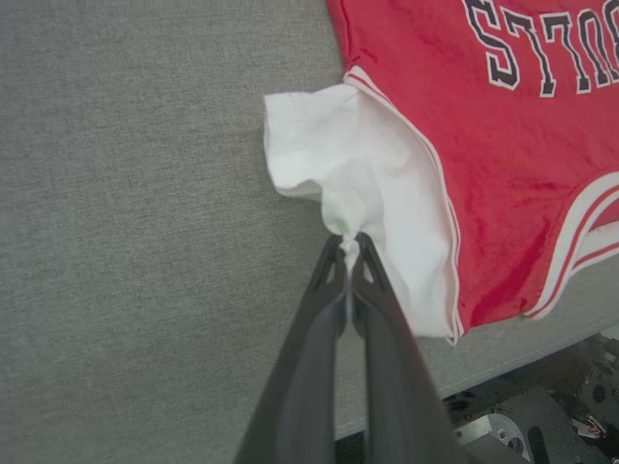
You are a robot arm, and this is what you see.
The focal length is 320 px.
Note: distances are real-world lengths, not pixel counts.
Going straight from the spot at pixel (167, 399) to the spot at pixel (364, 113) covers 0.18 m.
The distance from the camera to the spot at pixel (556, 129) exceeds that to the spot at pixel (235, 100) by 0.03 m.
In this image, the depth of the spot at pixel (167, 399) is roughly 0.16 m.
